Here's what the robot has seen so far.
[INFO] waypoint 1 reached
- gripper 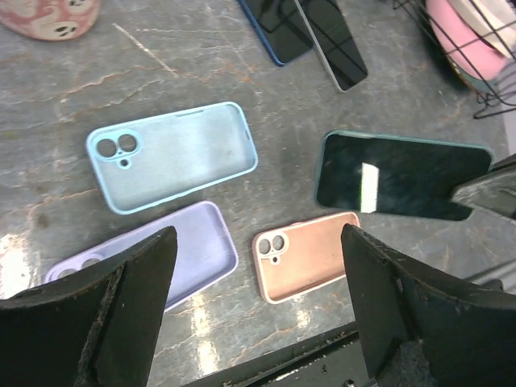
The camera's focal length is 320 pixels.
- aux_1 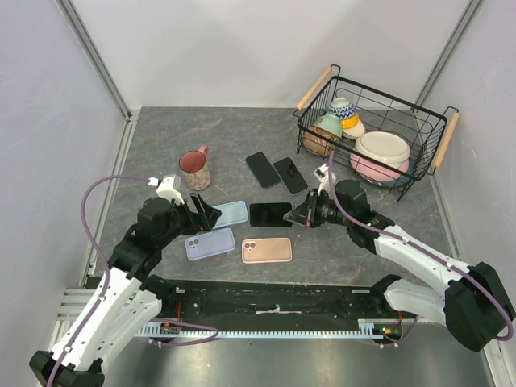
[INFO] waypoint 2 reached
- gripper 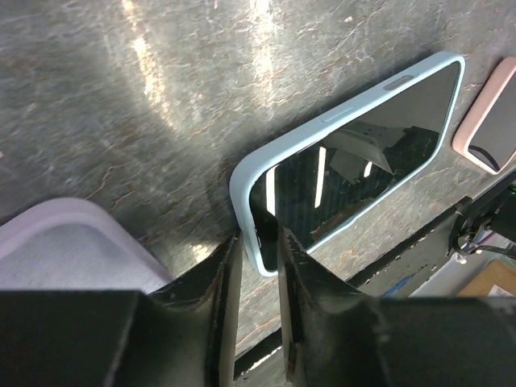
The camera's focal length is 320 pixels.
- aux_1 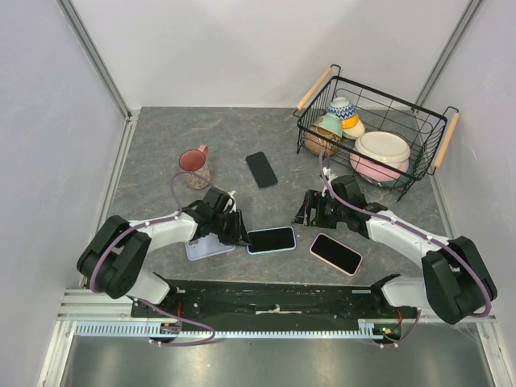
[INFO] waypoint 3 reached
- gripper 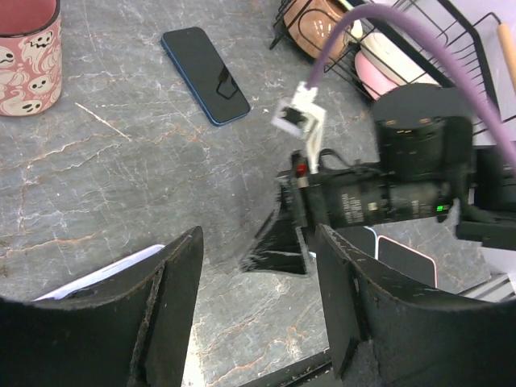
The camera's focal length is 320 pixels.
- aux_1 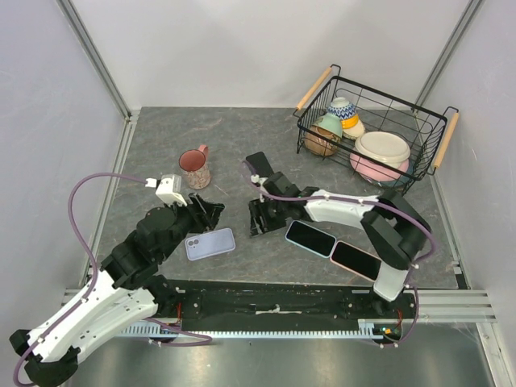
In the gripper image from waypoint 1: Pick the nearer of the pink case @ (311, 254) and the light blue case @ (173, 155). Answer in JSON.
{"answer": "light blue case"}
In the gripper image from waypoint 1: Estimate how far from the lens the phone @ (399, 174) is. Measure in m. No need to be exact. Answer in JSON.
{"answer_m": 0.27}
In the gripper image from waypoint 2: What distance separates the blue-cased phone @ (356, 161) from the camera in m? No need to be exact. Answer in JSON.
{"answer_m": 0.16}
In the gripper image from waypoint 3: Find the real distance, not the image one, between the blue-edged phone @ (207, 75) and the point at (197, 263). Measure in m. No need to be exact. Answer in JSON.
{"answer_m": 0.37}
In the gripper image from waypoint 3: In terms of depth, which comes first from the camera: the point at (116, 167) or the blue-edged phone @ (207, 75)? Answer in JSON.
{"answer": "point at (116, 167)"}
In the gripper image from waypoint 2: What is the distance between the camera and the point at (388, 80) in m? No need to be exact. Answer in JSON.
{"answer_m": 0.16}
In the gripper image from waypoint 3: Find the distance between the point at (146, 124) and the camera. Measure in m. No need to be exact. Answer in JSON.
{"answer_m": 0.38}
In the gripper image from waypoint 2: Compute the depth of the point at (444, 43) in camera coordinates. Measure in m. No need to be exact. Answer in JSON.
{"answer_m": 0.18}
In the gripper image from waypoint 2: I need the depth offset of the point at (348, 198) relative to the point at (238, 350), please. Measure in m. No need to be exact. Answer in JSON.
{"answer_m": -0.04}
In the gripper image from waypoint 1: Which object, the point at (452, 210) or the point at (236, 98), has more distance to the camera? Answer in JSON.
{"answer": "point at (236, 98)"}
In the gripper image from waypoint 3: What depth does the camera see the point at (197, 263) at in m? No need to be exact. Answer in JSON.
{"answer_m": 0.14}
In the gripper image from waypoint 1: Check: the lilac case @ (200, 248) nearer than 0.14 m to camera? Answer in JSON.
{"answer": false}
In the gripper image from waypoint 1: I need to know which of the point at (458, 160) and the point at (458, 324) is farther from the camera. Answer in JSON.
{"answer": "point at (458, 160)"}
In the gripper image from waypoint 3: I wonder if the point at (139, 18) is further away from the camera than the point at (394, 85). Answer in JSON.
{"answer": false}
